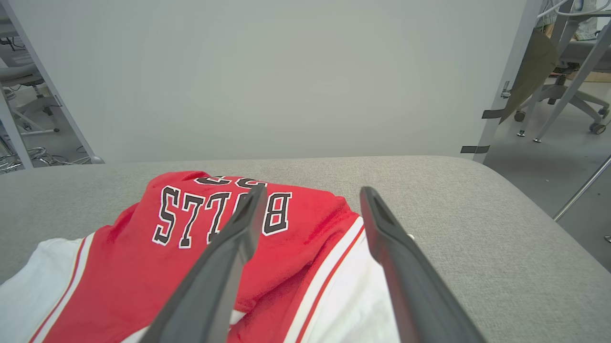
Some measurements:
Q: Camera-to-garment located at (x=201, y=238) range? Round it. Use a full sentence.
A: The z-distance from the camera to the garment located at (x=201, y=238) is 23cm.
Q: Range to pixel (x=520, y=168)? Round it. Use a full sentence.
A: Relative to the camera, pixel (x=520, y=168) sits at a depth of 105cm.
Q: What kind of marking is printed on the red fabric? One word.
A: Lettering
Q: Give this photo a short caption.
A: A red and white garment lies on a grey tabletop in front of a robot's gripper.
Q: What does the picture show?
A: Two dark gripper fingers point toward a crumpled red and white piece of clothing on a speckled grey table, with a pale panel behind it and office chairs in the background.
